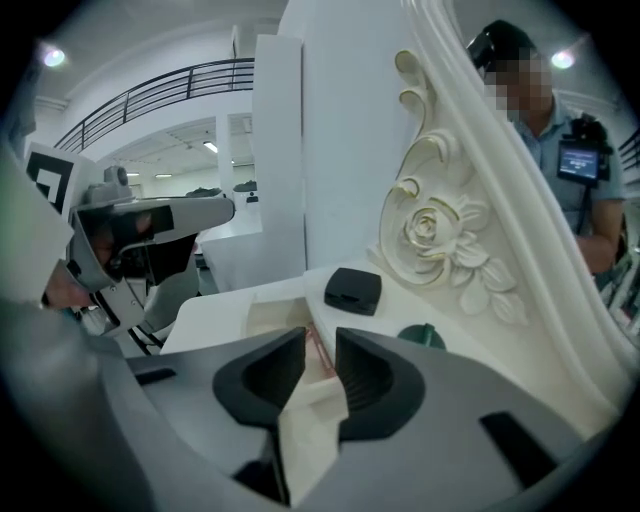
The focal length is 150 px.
**depth check: point (211,289) beyond point (424,257)?**
Yes

**Work out how far the compact at pixel (353,289) is from the camera's viewpoint. (in inches)**
6.6 in

**Report the depth value at point (433,224). (in inches)**
5.0 in

**Need depth of point (386,296) from the camera. (in inches)**
7.2 in

**Can you tell how far point (454,224) is from the camera (inches)?**
4.5 in

**ok so point (346,180) and point (391,245), which one is further away from the camera in this shot**
Point (346,180)

**Point (433,224) to the compact at pixel (353,289), how far (inches)?**
4.3 in

**Distance of point (211,289) relative to point (386,296) (inches)?**
78.6 in

